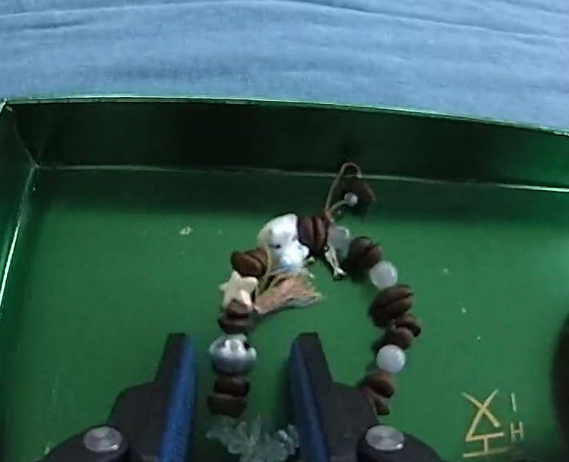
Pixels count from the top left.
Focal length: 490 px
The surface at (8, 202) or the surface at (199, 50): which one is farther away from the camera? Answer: surface at (199, 50)
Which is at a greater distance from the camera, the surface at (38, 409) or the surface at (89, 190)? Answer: surface at (89, 190)
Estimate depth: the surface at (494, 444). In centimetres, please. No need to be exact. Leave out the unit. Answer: 13
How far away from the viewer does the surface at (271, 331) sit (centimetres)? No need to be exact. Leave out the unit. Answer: 14
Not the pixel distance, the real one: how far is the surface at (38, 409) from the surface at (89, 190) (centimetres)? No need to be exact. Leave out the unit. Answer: 7
